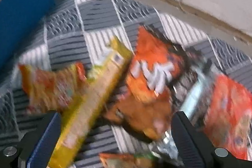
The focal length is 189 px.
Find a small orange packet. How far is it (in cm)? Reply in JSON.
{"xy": [54, 89], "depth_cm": 24.2}
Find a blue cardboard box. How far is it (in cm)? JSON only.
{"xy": [2, 28], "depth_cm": 25.3}
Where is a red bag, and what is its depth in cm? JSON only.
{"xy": [228, 113], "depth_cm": 23.5}
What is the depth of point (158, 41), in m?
0.24
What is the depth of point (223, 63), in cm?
28.8
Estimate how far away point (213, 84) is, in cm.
25.9
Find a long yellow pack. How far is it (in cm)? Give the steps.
Location: (94, 101)
Edge pixels: (74, 97), (101, 113)
Span in the image = sqrt((101 - 74)^2 + (113 - 97)^2) = 31 px
True span ≈ 4.1 cm
Distance = focal length * true span / span in the image = 189 * 4.1 / 31 = 25.0 cm
